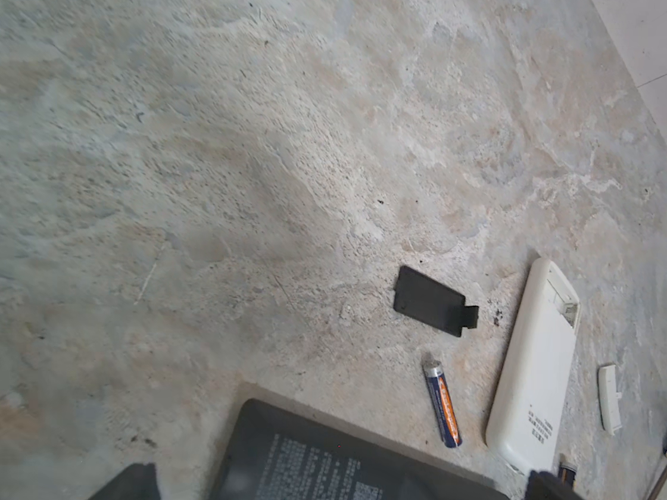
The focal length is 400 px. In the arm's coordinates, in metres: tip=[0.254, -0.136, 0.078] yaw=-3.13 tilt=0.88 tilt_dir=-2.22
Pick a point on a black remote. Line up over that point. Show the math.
Black remote: pixel (316, 488)
Spot straight below the gripper: (233, 436)
Error right in the picture: about 0.033 m
Error up in the picture: about -0.022 m
Picture right, in the arm's axes = (cos(yaw), sin(yaw)) = (cos(-3.13), sin(-3.13)) = (-1.000, -0.012)
Picture up, in the arm's axes = (-sin(yaw), cos(yaw)) = (0.012, -1.000)
Move = error right * picture right + error up * picture up = 0.033 * (-1.000, -0.012) + (-0.022) * (0.012, -1.000) = (-0.033, 0.022) m
New position = tip + move = (0.254, -0.136) + (-0.033, 0.022) = (0.221, -0.114) m
Length of the move = sqrt((-0.033)^2 + 0.022^2) = 0.040 m
Lined up before the move (within 0.02 m)? 0.040 >= 0.02, so no
